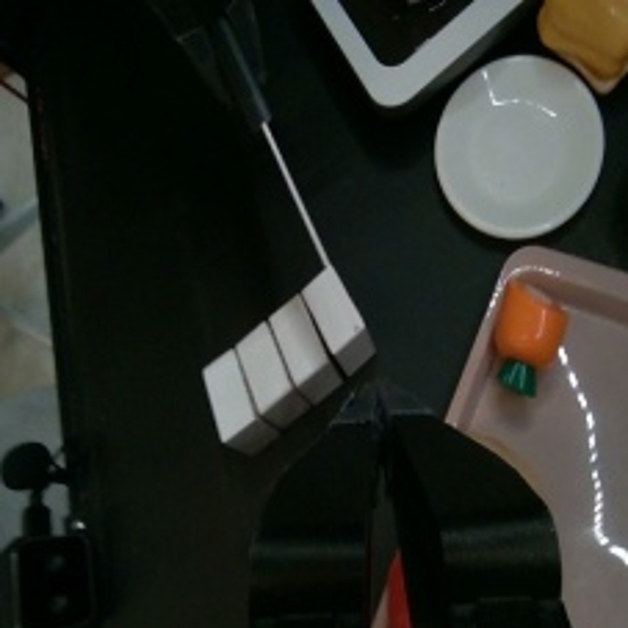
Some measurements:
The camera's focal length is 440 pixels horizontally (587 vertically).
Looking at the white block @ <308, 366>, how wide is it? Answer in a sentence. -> The real-world width of the white block @ <308, 366> is close to 2.1 cm.
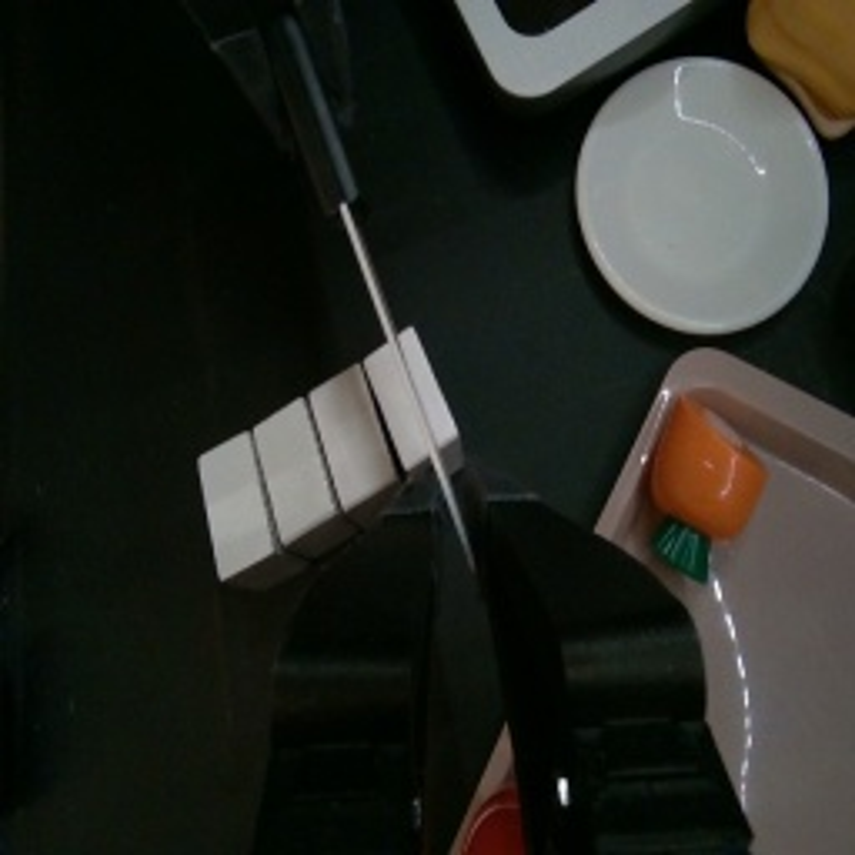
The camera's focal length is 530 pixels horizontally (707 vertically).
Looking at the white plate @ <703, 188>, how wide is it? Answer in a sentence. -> The real-world width of the white plate @ <703, 188> is close to 9.9 cm.
